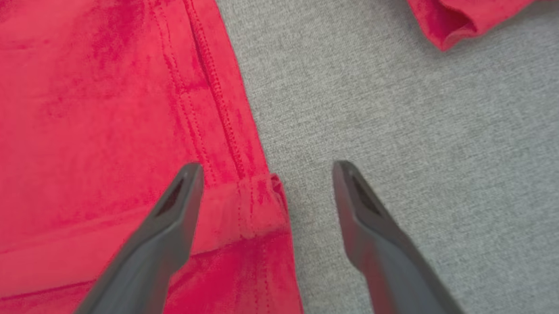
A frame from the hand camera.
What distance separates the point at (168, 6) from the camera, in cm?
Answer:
16.6 cm.
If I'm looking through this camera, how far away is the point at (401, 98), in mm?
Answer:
I'd estimate 155 mm.
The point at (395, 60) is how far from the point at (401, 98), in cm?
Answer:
It's about 1.9 cm.
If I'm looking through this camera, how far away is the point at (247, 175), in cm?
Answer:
15.3 cm from the camera.
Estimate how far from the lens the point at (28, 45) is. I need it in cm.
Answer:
It's about 16.0 cm away.
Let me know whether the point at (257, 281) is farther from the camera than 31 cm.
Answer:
no
